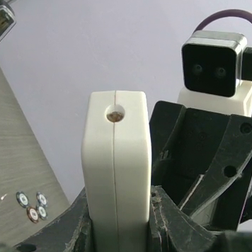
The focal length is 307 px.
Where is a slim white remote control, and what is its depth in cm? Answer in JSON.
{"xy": [115, 151], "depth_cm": 8.4}
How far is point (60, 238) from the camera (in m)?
0.09
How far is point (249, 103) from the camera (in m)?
0.23
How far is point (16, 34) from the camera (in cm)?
93.7
